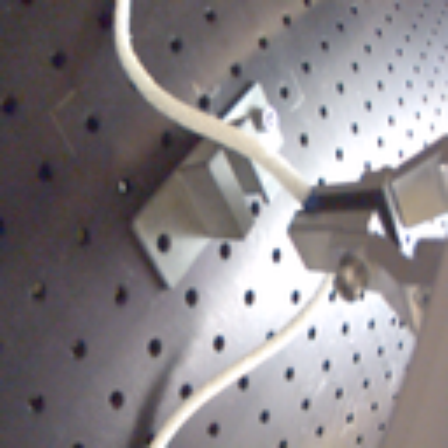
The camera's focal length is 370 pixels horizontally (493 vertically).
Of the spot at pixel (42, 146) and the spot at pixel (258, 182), the spot at pixel (258, 182) is higher.
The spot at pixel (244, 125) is 0.028 meters above the table.
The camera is 0.147 meters above the table.
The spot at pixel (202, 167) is 0.025 meters above the table.
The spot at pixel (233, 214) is 0.028 meters above the table.
